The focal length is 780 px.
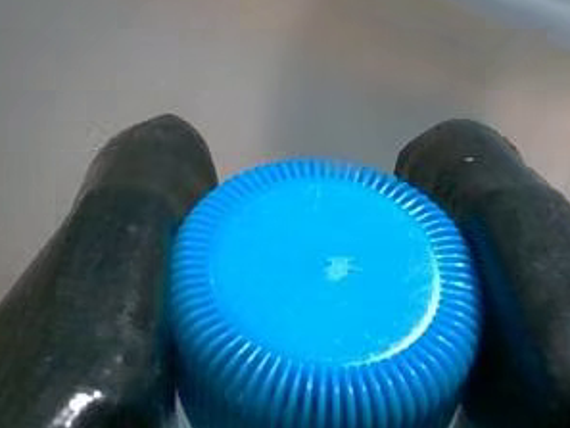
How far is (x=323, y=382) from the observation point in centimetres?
6.5

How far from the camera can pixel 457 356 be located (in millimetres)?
69

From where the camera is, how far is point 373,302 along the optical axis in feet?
0.23

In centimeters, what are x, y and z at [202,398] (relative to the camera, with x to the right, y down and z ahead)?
(-0.7, 1.6, 6.8)

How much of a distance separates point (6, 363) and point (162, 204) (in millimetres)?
22

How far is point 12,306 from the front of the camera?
6.6cm

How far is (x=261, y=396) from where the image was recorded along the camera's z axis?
0.07 m

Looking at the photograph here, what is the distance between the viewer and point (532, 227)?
2.85 inches

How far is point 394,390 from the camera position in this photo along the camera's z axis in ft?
0.22

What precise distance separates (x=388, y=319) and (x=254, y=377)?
0.01 m

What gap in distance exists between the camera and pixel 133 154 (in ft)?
0.27

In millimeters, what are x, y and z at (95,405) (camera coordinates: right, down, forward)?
(-14, 14, 60)

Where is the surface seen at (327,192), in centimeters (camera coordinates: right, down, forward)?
(0.4, -0.2, 7.6)

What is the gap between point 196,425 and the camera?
0.07 metres

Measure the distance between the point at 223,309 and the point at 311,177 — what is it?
0.02 meters
